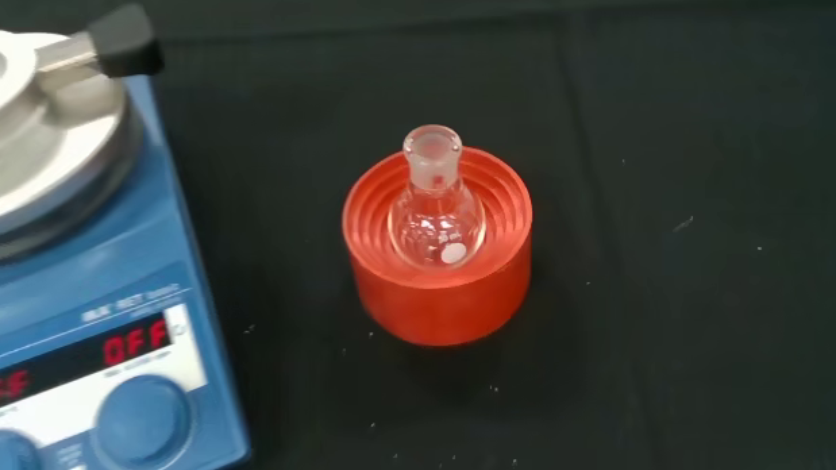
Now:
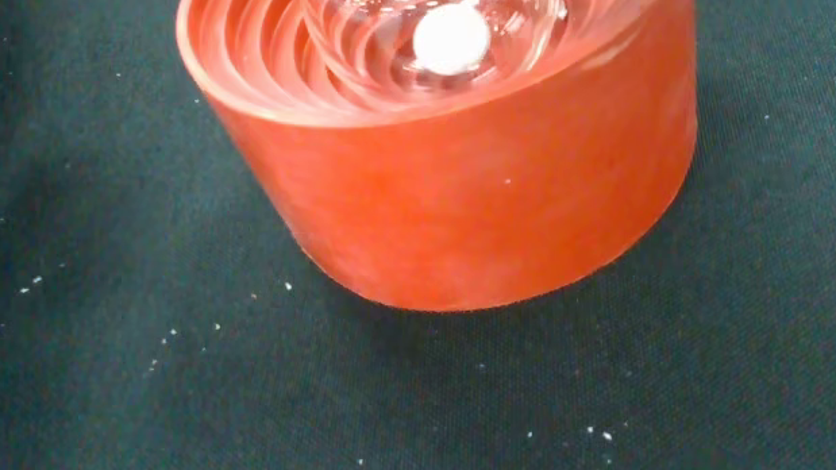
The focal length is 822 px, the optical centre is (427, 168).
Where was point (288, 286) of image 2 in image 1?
[371, 333]
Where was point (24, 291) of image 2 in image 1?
[247, 332]
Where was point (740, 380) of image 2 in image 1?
[538, 372]
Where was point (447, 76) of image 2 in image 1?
[446, 263]
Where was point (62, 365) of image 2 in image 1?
[275, 363]
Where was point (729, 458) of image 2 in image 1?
[533, 396]
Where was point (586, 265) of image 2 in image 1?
[488, 330]
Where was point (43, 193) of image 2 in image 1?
[238, 283]
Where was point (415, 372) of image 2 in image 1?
[426, 368]
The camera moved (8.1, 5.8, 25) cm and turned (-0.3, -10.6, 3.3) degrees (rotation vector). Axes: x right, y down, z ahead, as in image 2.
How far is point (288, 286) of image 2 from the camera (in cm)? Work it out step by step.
Match in image 1: (371, 333)
Lens distortion: small
With the camera's turn undone = (371, 333) rotated by (0.3, 10.6, -3.3) degrees = (533, 328)
Disparity in x = 533 - 288 = 245 px
Pixels from centre = 533 - 427 = 106 px
Depth = (focal length * move right - pixels from centre * move ahead) / disparity = (822 * 8.1 - 106 * 25) / 245 = (6658.2 - 2650) / 245 = 4008.2 / 245 = 16.4 cm
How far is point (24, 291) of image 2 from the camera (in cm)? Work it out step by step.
Match in image 1: (247, 332)
Lens distortion: small
With the camera's turn undone = (247, 332) rotated by (0.3, 10.6, -3.3) degrees = (411, 330)
Disparity in x = 411 - 24 = 387 px
Pixels from centre = 411 - 427 = -16 px
Depth = (focal length * move right - pixels from centre * move ahead) / disparity = (822 * 8.1 - (-16) * 25) / 387 = (6658.2 - (-400)) / 387 = 7058.2 / 387 = 18.2 cm
